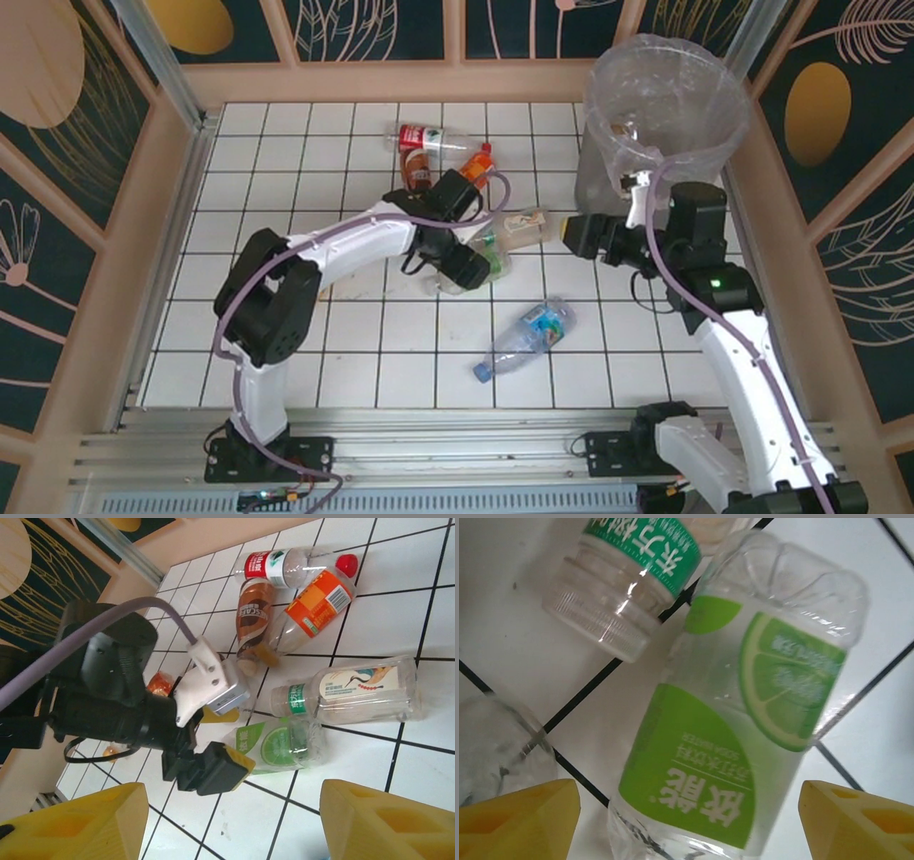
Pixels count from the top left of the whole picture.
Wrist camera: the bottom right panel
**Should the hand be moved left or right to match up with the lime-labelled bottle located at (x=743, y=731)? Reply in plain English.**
The lime-labelled bottle located at (x=743, y=731) is positioned to the gripper's right.

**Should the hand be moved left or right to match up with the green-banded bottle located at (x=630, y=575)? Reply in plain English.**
The green-banded bottle located at (x=630, y=575) is positioned to the gripper's left.

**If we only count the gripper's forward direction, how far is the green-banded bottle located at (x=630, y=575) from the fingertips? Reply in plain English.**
Along the tool axis, the green-banded bottle located at (x=630, y=575) sits beyond the tool tip by 2.7 cm.

